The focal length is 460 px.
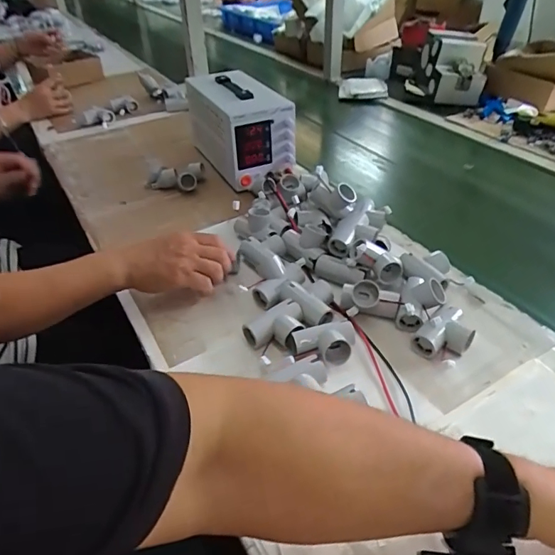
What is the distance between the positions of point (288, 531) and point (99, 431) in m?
0.140

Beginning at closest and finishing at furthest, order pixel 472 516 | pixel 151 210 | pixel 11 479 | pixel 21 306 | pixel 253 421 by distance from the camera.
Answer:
pixel 11 479 → pixel 253 421 → pixel 472 516 → pixel 21 306 → pixel 151 210

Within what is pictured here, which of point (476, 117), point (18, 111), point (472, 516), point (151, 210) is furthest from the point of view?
point (18, 111)

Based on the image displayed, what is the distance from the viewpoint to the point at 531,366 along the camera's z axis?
0.538 meters

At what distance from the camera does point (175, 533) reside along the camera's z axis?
0.280 m

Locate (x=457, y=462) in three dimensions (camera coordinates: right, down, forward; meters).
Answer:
(0.116, 0.120, 0.298)

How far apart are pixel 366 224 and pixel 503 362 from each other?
27.1 centimetres

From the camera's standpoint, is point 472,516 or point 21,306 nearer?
point 472,516

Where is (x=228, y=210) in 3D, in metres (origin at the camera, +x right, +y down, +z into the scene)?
(-0.087, -0.119, 0.821)

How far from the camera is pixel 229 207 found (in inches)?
32.54

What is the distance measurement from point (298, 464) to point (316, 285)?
37.7 centimetres

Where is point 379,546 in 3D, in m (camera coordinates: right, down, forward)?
(0.088, 0.231, 0.398)

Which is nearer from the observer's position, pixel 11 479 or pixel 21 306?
pixel 11 479

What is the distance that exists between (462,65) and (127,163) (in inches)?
34.57

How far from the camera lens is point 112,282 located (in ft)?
1.983

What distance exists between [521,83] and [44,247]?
1.234 m

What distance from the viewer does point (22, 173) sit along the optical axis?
2.884 ft

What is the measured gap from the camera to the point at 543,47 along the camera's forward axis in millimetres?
1210

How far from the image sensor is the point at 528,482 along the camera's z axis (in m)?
0.302

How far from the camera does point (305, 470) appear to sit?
0.275 m

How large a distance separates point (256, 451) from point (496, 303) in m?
0.476

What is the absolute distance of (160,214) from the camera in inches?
34.01

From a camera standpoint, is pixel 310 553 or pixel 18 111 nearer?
pixel 310 553
